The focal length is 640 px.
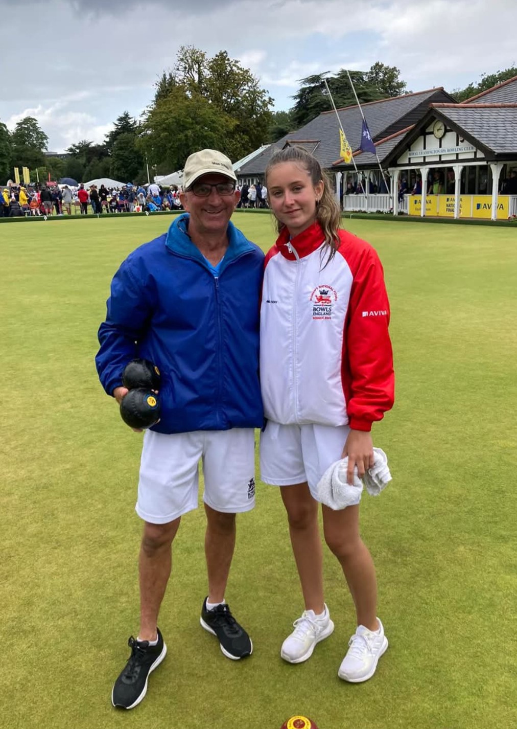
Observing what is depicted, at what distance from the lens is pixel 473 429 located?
5.00 meters

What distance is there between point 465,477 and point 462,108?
85.0ft

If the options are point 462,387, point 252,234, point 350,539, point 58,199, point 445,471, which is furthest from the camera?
point 58,199

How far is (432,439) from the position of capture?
4.86 m

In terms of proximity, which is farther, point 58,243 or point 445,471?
point 58,243

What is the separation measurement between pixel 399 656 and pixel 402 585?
19.8 inches

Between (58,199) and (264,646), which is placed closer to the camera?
(264,646)

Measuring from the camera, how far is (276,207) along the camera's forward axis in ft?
8.09

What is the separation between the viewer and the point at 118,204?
4047 cm

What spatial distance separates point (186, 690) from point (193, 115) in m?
53.5

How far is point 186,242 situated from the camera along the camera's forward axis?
2539mm

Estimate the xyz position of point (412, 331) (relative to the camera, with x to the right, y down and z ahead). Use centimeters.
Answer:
(195, -42, 806)

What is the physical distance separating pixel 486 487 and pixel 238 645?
6.86ft

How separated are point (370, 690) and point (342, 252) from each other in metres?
1.73

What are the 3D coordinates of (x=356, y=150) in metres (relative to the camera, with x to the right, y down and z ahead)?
(5.54, -12.11, 36.16)

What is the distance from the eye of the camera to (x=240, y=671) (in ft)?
8.78

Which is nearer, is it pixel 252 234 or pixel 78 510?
pixel 78 510

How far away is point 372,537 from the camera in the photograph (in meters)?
3.62

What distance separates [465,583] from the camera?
10.4ft

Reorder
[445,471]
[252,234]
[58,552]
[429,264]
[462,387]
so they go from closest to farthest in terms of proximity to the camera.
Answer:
[58,552], [445,471], [462,387], [429,264], [252,234]

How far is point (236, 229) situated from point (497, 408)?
11.6 ft

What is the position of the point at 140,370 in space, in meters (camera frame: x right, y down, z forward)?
(-0.46, 0.02, 2.46)

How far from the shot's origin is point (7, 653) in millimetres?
2791
